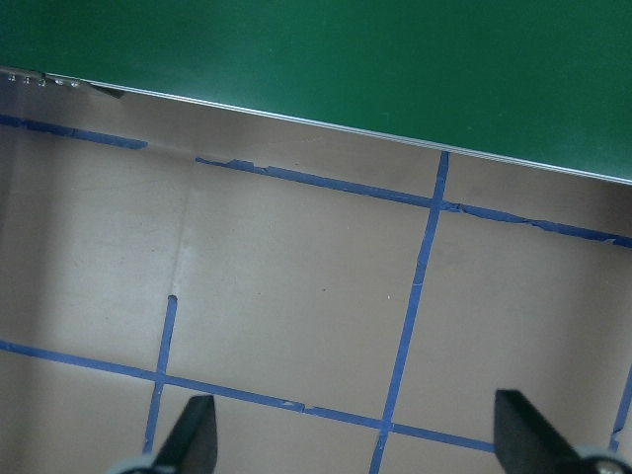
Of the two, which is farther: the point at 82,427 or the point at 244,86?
the point at 82,427

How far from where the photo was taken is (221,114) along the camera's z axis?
467 millimetres

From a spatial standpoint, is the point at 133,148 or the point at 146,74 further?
the point at 133,148

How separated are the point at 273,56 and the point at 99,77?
152mm

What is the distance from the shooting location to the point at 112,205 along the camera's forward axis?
479 millimetres

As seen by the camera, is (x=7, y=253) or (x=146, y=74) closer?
(x=146, y=74)

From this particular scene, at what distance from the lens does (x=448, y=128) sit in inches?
15.32

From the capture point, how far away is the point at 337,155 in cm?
46.6

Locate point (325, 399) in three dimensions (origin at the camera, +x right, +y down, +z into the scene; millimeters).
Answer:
(8, 173, 488)

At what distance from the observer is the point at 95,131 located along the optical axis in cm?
47.3

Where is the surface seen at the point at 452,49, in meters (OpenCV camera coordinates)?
(0.113, -0.157, 0.384)

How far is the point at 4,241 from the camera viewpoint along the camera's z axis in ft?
1.598

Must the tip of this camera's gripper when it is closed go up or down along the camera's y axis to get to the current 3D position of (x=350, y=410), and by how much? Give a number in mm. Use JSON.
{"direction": "down", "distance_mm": 127}

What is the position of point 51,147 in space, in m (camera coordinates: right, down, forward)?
(-0.277, -0.093, 0.476)

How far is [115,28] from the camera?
15.46 inches

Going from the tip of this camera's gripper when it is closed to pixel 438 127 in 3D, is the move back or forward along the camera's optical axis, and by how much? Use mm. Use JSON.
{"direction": "forward", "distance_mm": 229}

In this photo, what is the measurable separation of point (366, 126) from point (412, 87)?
0.164 feet

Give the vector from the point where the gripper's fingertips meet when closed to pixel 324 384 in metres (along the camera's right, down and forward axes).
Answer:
(-0.005, 0.099, 0.327)

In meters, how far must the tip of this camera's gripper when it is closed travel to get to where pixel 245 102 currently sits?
0.299

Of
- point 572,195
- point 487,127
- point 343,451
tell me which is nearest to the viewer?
point 487,127

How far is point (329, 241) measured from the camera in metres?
0.474

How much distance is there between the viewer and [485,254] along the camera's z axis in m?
0.469

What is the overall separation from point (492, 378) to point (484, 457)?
0.286 feet

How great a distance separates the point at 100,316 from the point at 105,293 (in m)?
0.026

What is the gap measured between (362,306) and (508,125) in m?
0.221

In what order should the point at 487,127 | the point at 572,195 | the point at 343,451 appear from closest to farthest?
the point at 487,127 → the point at 572,195 → the point at 343,451

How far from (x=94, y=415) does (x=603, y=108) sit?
58.2 centimetres
